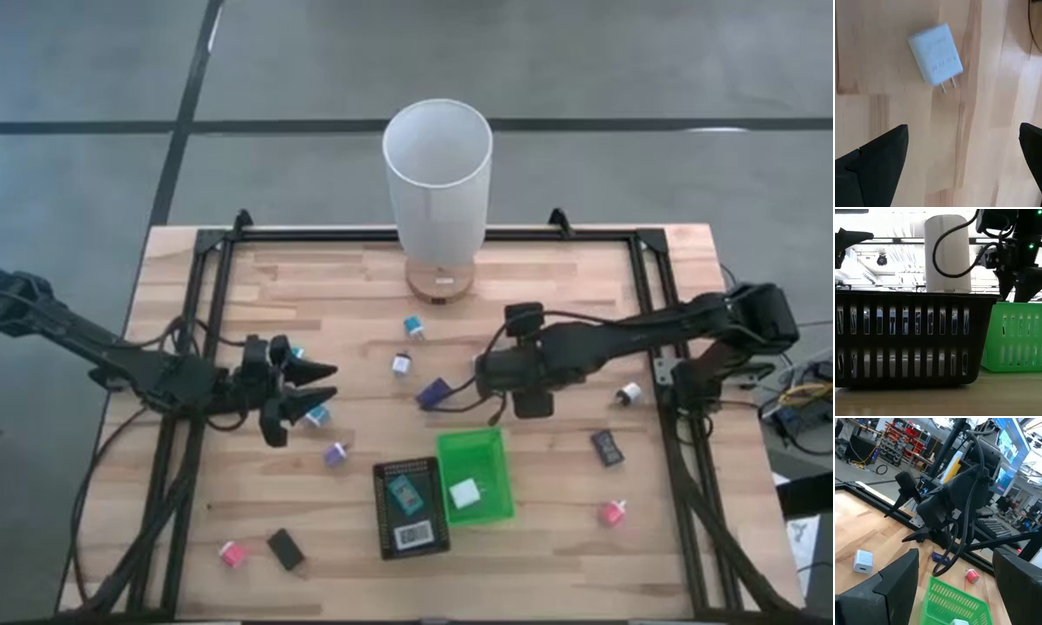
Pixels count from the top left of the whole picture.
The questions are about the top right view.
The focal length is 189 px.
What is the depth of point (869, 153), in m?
0.07
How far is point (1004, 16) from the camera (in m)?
0.22
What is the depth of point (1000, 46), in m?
0.23
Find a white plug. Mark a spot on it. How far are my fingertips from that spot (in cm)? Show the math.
Where the fingertips would meet: at (968, 134), depth ≈ 10.9 cm
White plug: at (936, 54), depth ≈ 16.5 cm
Ahead = object depth - fingertip depth = 16.5 - 10.9 = 5.6 cm
Right of the fingertips ≈ -2.3 cm
Down from the fingertips ≈ -6.1 cm
Total distance = √(ahead² + right² + down²) = √(5.6² + (-2.3)² + (-6.1)²) = 8.6 cm
